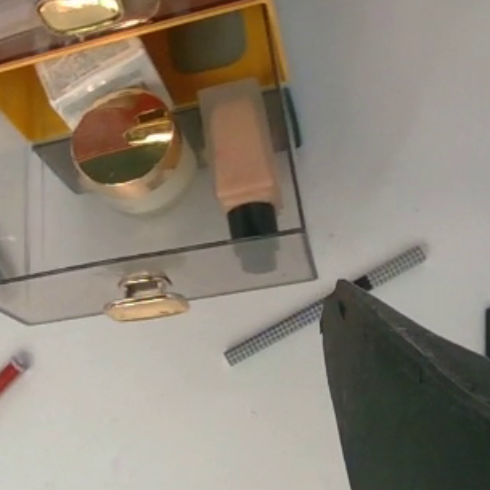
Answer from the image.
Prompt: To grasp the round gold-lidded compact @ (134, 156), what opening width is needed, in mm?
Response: That'd be about 57 mm.

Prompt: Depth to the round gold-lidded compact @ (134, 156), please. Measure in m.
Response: Roughly 0.355 m.

